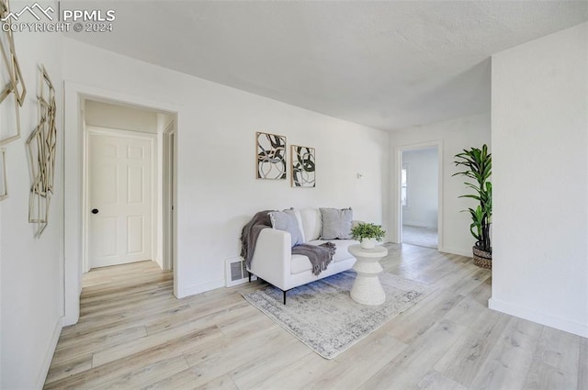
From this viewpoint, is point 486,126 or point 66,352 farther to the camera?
point 486,126

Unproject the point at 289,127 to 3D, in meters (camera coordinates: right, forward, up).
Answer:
(-0.06, 3.63, 1.04)

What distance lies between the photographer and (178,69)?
260cm

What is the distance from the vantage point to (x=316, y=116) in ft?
13.1

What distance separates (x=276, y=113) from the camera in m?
3.46

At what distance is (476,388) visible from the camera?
1.42 metres

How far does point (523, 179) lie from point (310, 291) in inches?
94.2

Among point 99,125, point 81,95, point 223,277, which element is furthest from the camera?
point 99,125

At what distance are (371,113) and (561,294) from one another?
3187 mm

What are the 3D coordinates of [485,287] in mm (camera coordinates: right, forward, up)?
(2314, 2869, -1121)

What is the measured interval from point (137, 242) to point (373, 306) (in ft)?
12.2

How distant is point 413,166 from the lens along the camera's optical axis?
802 cm

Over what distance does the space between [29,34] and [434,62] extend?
3.16 metres

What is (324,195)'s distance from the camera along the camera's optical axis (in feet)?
13.5

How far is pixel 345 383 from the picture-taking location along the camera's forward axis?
1466 mm

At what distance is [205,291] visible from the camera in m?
2.78

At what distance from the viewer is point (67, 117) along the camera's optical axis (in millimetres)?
2096

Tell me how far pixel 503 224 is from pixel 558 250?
0.40 metres

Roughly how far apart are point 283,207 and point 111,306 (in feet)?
7.36

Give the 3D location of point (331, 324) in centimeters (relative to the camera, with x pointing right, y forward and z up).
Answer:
(33, 209, -114)

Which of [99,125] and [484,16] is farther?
[99,125]

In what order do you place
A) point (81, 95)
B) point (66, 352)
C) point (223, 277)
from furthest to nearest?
1. point (223, 277)
2. point (81, 95)
3. point (66, 352)
